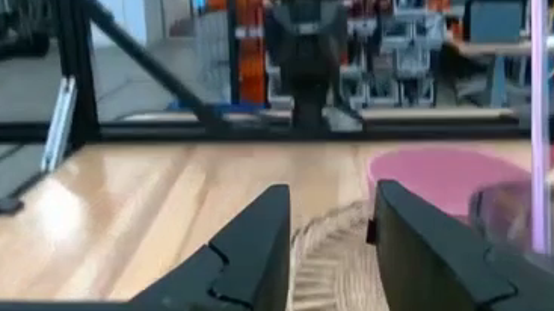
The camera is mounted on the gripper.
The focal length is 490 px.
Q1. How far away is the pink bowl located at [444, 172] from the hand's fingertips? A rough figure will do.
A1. 16 inches

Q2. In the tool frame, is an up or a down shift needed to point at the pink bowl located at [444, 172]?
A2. down

